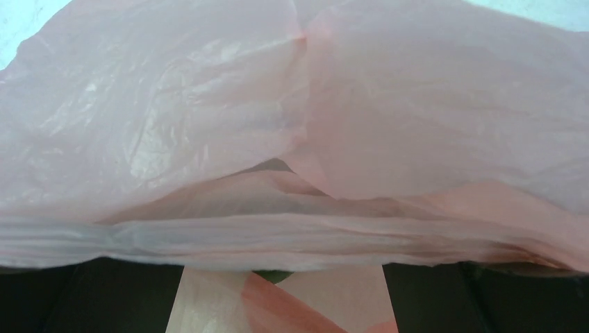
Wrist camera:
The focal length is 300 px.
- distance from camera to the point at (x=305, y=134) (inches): 7.6
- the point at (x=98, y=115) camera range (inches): 7.9
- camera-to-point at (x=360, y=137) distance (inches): 7.6
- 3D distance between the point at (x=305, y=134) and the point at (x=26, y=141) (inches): 7.3
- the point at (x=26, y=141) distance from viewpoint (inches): 7.8
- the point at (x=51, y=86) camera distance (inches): 8.1
